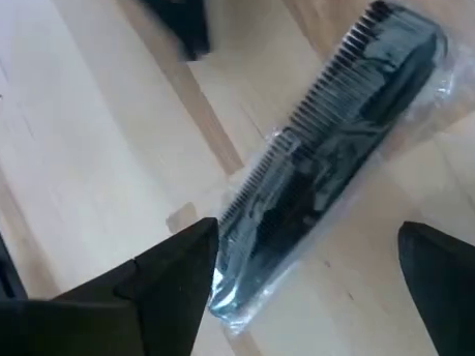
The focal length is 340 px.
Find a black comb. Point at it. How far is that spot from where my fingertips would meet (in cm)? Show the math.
Where the fingertips would meet: at (310, 231), depth ≈ 10.9 cm
Black comb: at (369, 84), depth ≈ 10.8 cm
Ahead = object depth - fingertip depth = 10.8 - 10.9 = -0.1 cm
Right of the fingertips ≈ 1.9 cm
Down from the fingertips ≈ -4.7 cm
Straight-line distance = √(ahead² + right² + down²) = √((-0.1)² + 1.9² + (-4.7)²) = 5.1 cm
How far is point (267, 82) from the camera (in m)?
0.123
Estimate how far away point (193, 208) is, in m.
0.136
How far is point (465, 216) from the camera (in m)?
0.102
